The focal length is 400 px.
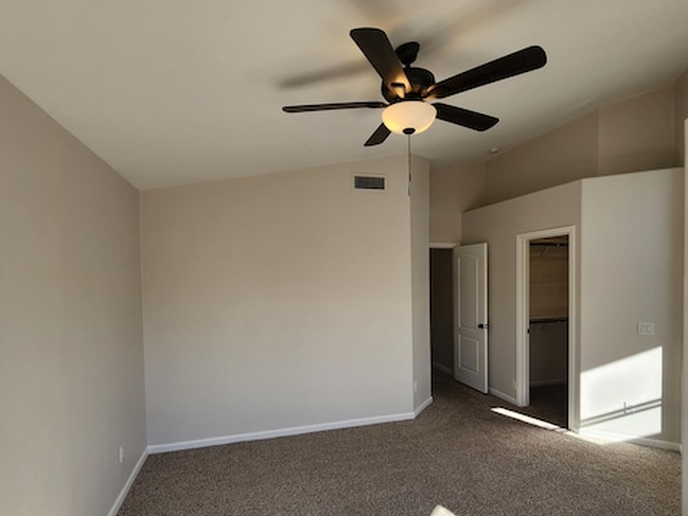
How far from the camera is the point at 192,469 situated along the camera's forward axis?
3281 mm

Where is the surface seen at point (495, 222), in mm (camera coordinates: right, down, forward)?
(1893, -432, 4920)

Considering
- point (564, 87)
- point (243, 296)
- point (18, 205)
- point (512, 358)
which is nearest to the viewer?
point (18, 205)

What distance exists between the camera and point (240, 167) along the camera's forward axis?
365cm

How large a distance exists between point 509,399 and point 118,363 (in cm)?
424

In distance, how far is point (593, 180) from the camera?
12.1ft

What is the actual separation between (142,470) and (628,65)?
17.0 ft

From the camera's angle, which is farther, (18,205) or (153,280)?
(153,280)

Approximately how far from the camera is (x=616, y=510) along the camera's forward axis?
8.17 ft

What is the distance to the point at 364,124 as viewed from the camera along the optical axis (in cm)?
315

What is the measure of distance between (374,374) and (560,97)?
3175 millimetres

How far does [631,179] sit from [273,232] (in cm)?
339

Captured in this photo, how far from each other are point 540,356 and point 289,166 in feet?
14.2

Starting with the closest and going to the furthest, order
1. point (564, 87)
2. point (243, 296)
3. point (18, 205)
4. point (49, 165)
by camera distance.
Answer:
1. point (18, 205)
2. point (49, 165)
3. point (564, 87)
4. point (243, 296)

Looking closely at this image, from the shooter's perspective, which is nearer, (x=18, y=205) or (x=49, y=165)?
(x=18, y=205)

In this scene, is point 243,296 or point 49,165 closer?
point 49,165

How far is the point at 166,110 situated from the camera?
225 cm

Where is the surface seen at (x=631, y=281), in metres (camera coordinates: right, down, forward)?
(2.67, 0.23, 3.59)

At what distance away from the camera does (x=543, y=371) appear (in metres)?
5.48

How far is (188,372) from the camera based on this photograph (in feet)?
12.3

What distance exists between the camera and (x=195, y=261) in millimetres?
3794

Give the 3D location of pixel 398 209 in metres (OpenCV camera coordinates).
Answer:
(0.60, -0.52, 4.34)

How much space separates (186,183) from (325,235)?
4.58 ft
